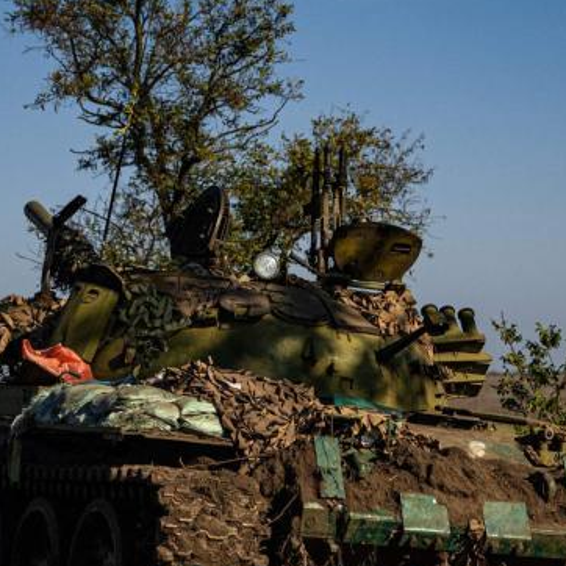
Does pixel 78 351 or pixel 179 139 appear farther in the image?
pixel 179 139

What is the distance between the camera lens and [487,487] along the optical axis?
850cm

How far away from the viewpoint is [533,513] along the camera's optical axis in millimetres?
8527

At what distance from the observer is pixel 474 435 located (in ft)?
29.8

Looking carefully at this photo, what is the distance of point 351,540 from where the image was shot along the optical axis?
26.0 ft

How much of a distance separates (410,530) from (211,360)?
194 cm

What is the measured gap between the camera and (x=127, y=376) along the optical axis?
997cm

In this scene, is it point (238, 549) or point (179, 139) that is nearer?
point (238, 549)

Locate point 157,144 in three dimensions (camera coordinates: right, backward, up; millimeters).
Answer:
(-1817, -20827, 1999)

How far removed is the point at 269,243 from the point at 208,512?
41.4ft

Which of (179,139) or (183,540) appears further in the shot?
(179,139)

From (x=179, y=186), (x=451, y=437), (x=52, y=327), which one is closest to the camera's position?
(x=451, y=437)

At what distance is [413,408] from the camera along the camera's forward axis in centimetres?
1086

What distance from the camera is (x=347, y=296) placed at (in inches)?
453

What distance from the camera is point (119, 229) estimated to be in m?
20.2

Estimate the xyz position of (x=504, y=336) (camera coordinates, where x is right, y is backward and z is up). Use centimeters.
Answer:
(238, -1542, -58)

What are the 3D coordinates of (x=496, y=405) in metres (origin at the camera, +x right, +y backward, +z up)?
(4.50, -30.30, -2.59)

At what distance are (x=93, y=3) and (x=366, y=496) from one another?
13.9 metres

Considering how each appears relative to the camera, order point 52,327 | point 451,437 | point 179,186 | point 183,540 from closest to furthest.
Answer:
point 183,540 → point 451,437 → point 52,327 → point 179,186

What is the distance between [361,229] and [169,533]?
16.3 ft

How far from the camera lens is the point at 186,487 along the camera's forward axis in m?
7.61

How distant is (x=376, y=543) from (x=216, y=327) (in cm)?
274

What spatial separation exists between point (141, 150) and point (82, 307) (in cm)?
1057
